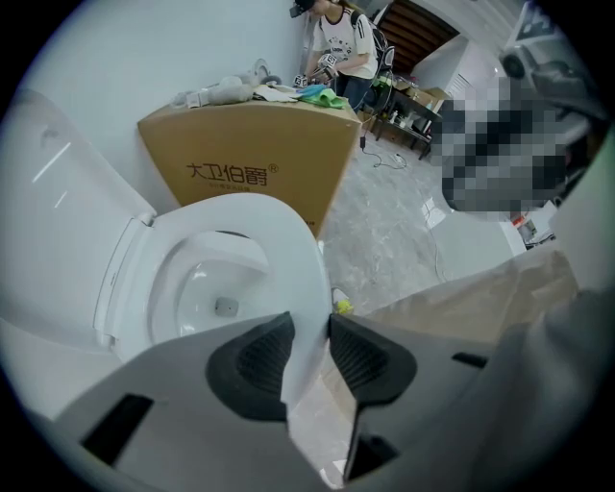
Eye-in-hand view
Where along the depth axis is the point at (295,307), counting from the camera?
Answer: 108 millimeters
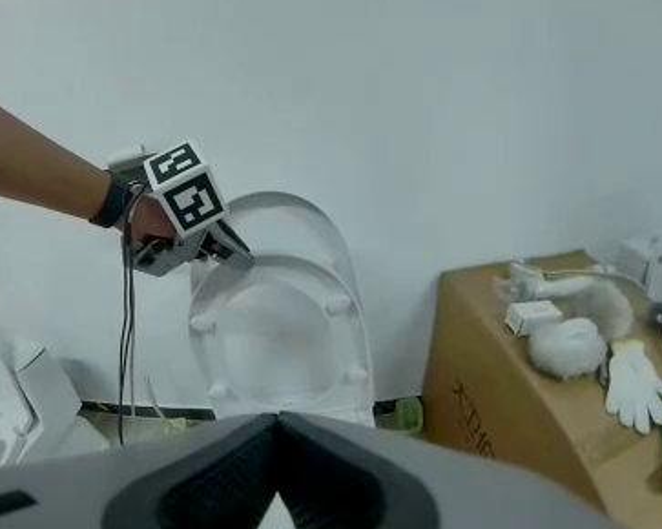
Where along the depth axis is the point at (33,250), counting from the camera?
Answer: 657 millimeters
